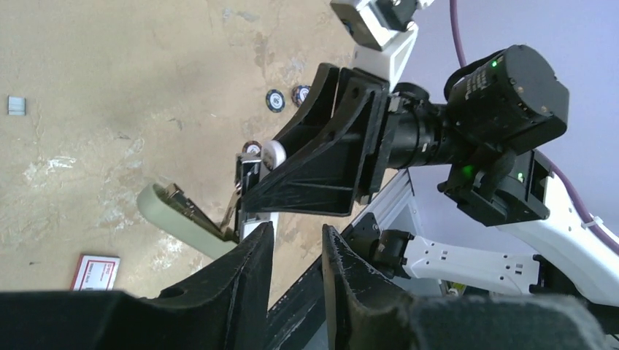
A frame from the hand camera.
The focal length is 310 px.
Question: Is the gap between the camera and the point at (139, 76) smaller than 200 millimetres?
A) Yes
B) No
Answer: B

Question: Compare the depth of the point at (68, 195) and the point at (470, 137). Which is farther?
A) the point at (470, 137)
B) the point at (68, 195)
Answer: B

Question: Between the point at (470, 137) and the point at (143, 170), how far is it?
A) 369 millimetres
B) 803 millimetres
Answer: A

